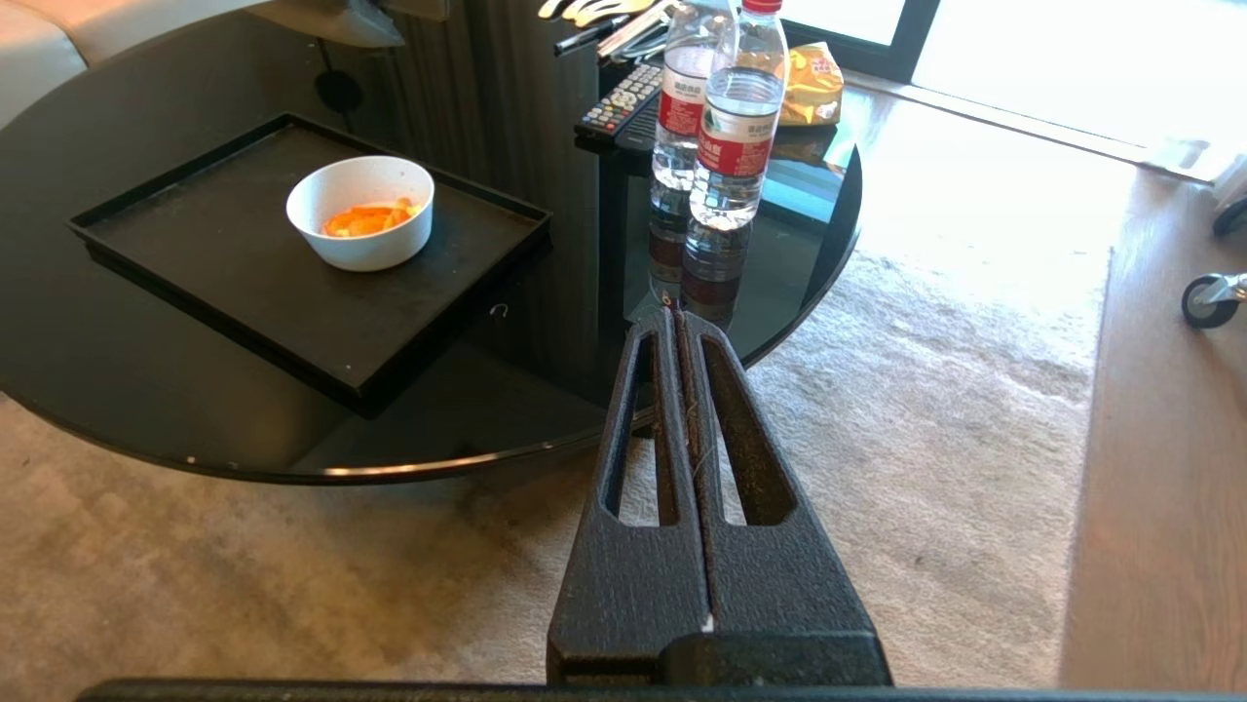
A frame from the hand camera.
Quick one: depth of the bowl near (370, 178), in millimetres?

573mm

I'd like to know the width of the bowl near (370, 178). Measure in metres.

0.122m

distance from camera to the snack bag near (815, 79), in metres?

0.706m

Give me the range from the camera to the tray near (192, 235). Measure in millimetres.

556mm

